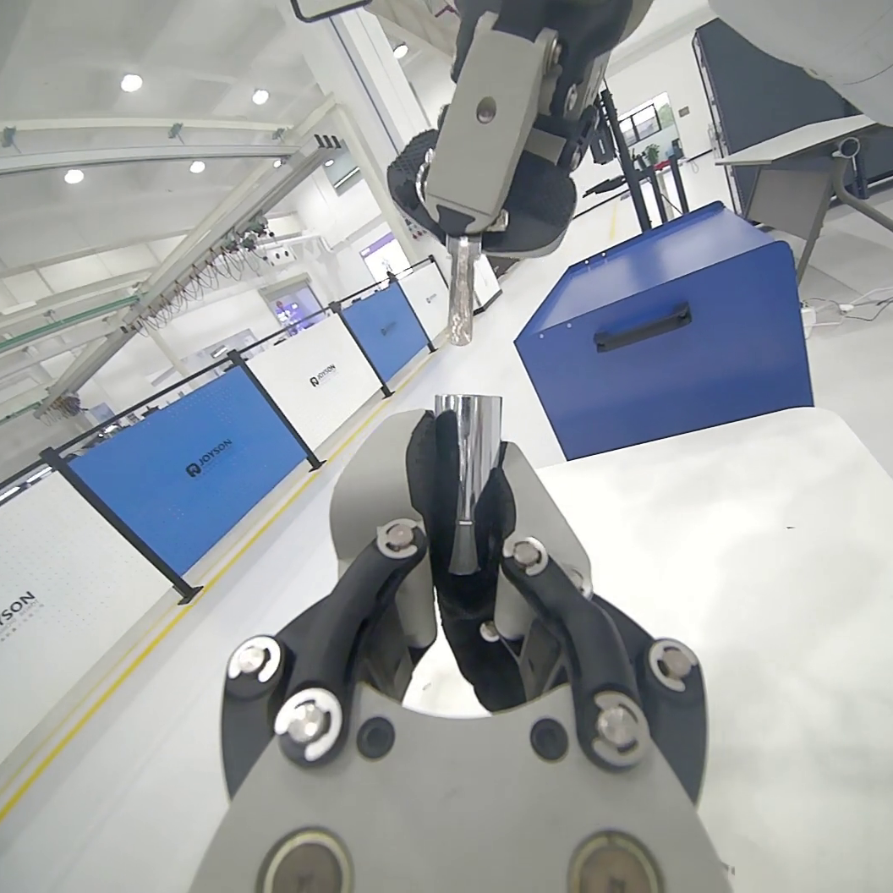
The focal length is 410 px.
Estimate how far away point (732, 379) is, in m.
0.61
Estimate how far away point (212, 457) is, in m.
2.93
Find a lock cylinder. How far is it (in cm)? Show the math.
Position in the image: (475, 440)
Edges: (468, 395), (468, 574)
Span in the image = 574 - 395 = 179 px
Actual span ~ 4.9 cm
Distance = focal length * actual span / span in the image = 410 * 4.9 / 179 = 11.2 cm
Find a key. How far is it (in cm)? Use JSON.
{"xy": [462, 297], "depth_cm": 12.6}
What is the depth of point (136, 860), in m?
1.08
